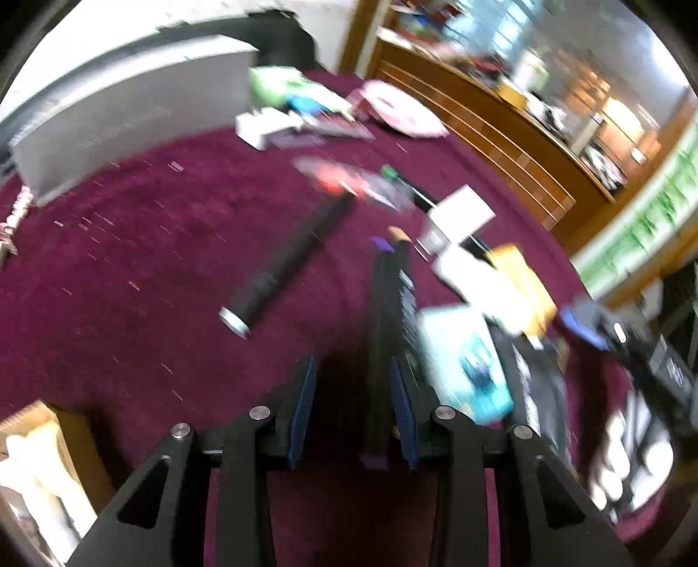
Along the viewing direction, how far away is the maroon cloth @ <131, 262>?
0.146 m
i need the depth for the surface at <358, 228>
0.214 m
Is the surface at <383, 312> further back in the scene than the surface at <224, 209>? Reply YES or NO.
NO
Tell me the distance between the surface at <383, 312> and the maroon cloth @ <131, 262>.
0.184 m
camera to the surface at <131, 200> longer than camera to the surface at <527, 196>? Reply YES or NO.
NO
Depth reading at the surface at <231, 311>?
0.153 m
